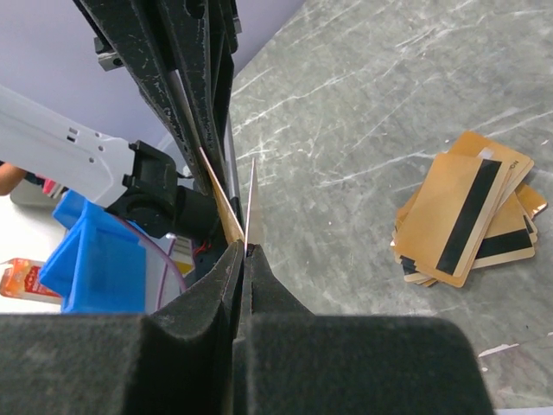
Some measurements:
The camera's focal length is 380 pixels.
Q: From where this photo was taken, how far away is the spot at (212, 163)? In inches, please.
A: ~6.8 inches.
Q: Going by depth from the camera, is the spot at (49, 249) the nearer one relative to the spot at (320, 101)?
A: No.
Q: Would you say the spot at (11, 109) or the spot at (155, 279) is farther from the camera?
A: The spot at (155, 279).
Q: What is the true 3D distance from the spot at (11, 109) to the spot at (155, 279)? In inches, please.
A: ~13.0 inches.
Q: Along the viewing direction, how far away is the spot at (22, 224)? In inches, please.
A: ~98.6 inches.
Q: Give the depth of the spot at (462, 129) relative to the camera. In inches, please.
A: ~12.0 inches.
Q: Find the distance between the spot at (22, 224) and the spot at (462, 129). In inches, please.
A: ~115.1 inches.
